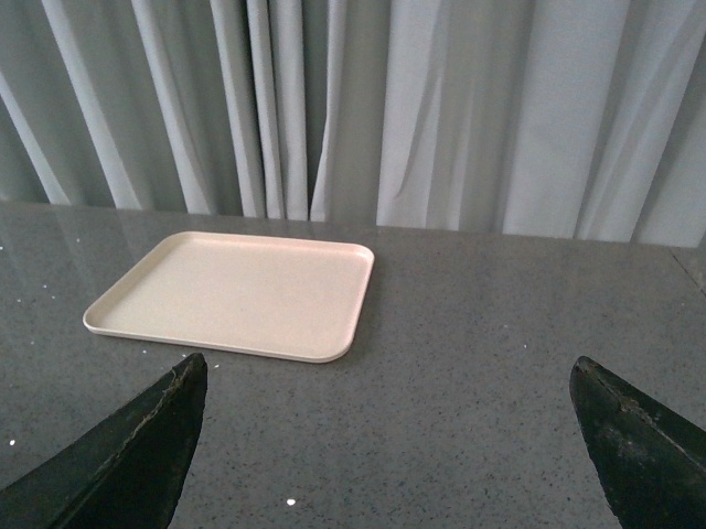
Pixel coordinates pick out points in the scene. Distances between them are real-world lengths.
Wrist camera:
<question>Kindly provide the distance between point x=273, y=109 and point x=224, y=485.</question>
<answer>About 47.8 centimetres.</answer>
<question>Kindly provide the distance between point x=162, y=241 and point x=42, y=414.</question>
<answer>About 29.0 centimetres.</answer>
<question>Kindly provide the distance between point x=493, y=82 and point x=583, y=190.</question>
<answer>About 18.9 centimetres.</answer>
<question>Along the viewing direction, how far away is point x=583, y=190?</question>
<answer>About 58.7 centimetres.</answer>
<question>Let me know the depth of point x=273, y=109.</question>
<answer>About 61.1 centimetres.</answer>
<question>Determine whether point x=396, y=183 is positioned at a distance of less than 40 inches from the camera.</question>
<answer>Yep.</answer>
